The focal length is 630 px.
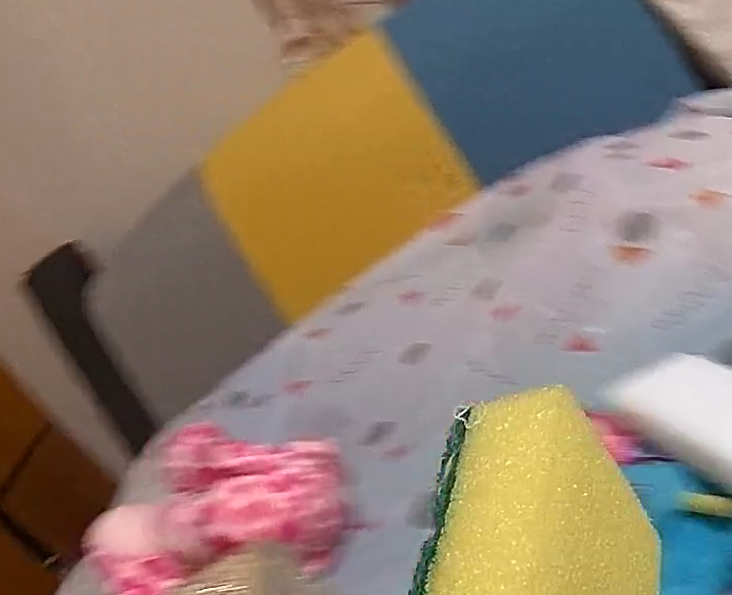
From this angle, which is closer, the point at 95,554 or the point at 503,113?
the point at 95,554

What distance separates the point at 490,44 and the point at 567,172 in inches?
12.91

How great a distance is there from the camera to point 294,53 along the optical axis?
3.742 feet

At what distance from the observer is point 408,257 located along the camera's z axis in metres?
0.85

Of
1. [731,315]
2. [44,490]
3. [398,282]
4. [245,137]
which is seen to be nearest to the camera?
[731,315]

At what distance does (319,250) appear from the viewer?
1.01 metres

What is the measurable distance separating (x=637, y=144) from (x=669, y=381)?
0.46 metres

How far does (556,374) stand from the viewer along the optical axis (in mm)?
455

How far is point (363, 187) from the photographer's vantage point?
971 millimetres

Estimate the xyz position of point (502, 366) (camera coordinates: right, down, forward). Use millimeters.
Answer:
(114, 57, 516)

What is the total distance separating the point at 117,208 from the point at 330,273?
62.1 cm

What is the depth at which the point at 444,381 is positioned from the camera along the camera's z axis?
56.6 cm

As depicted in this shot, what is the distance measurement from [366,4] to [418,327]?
686mm

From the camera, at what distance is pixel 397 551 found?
39.6 centimetres

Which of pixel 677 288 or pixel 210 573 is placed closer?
pixel 210 573

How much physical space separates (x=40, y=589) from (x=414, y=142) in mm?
1226

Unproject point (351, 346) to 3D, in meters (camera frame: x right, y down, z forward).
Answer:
(-0.017, 0.057, 0.744)

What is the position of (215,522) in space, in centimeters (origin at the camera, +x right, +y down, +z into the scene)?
(-9.7, 13.3, 36.4)

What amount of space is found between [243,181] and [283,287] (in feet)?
0.64

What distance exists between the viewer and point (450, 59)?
35.58 inches

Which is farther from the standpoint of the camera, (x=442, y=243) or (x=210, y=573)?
(x=442, y=243)

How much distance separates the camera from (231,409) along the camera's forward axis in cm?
82.3

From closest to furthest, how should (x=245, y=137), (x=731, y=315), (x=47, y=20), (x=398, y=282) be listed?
(x=731, y=315), (x=398, y=282), (x=245, y=137), (x=47, y=20)
